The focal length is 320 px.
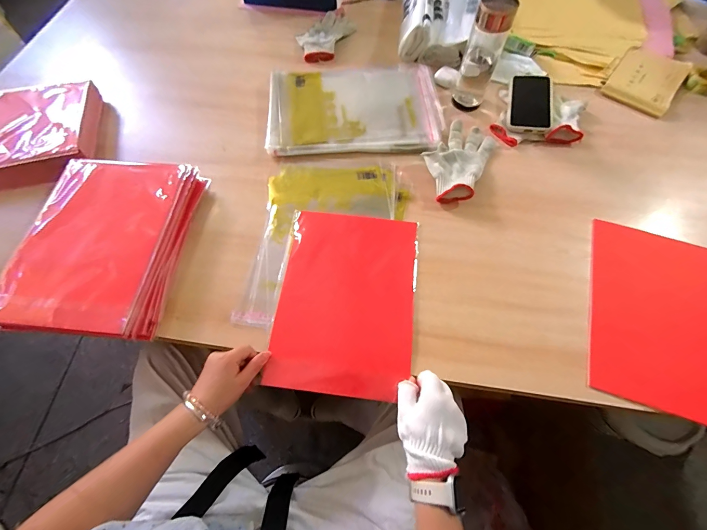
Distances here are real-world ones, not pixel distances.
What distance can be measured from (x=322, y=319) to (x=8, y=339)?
1368mm

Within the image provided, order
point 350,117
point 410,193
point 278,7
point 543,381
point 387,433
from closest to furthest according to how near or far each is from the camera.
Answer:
1. point 543,381
2. point 387,433
3. point 410,193
4. point 350,117
5. point 278,7

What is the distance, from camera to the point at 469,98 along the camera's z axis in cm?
68.9

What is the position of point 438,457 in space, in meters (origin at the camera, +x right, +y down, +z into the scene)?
(0.099, 0.225, 0.375)

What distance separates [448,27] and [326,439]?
1.187 meters

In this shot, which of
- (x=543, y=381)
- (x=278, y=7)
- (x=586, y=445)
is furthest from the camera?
(x=278, y=7)

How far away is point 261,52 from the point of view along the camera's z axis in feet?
2.522

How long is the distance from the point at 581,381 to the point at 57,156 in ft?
3.030

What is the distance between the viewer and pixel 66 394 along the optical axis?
1.152m

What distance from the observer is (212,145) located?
0.647 m

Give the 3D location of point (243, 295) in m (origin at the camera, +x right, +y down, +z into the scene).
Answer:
(-0.174, 0.048, 0.506)

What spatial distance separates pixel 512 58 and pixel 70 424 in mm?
1738

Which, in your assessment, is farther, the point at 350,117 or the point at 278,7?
the point at 278,7

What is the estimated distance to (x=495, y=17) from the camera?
54.1cm

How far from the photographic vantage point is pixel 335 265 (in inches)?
21.06

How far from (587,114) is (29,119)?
1105mm

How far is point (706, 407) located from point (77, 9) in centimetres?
153.0

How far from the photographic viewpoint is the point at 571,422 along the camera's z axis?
32.73 inches

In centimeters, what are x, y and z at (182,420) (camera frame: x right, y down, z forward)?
(-21.2, 19.2, 39.8)

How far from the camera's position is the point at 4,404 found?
111.2 centimetres

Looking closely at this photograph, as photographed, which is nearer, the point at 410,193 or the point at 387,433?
the point at 387,433

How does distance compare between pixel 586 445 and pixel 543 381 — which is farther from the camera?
pixel 586 445

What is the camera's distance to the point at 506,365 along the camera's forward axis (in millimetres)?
463
